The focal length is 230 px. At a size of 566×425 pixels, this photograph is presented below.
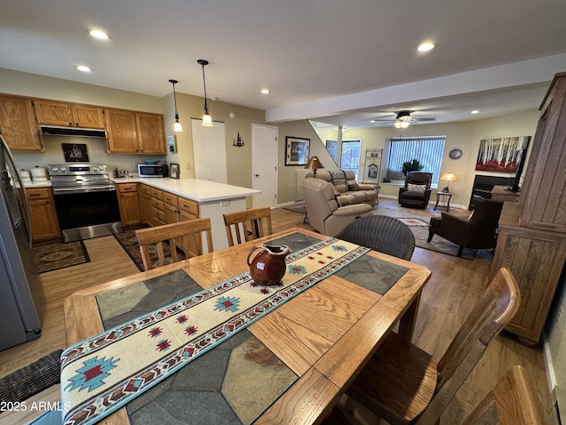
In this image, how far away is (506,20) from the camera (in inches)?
69.1

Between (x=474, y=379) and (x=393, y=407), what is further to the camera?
(x=474, y=379)

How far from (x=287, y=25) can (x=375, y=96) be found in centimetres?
223

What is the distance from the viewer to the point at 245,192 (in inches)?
111

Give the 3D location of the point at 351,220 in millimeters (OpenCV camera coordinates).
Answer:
(1169, 128, 3898)

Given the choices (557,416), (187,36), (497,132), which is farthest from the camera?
(497,132)

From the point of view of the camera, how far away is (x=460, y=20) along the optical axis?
1.78 meters

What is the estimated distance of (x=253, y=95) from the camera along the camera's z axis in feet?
13.4

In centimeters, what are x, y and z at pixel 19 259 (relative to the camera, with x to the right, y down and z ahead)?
(-193, 34, 168)

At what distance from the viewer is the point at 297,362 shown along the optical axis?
70 centimetres

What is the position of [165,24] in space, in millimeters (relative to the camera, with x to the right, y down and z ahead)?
(-981, -1574, 1917)

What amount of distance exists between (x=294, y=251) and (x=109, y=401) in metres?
1.07

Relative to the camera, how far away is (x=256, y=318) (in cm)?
87

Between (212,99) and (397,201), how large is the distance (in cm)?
609

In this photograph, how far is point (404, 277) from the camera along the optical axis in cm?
120

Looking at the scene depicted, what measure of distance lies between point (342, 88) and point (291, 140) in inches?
106

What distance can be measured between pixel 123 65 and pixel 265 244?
9.97 ft

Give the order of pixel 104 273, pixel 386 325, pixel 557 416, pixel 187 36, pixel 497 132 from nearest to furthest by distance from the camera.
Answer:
pixel 386 325 < pixel 557 416 < pixel 187 36 < pixel 104 273 < pixel 497 132

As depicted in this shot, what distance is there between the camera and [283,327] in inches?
33.0

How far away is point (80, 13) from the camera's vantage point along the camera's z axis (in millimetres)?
1801

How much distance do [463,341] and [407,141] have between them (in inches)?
313

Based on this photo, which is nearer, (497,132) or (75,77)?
(75,77)

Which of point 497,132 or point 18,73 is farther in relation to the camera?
point 497,132
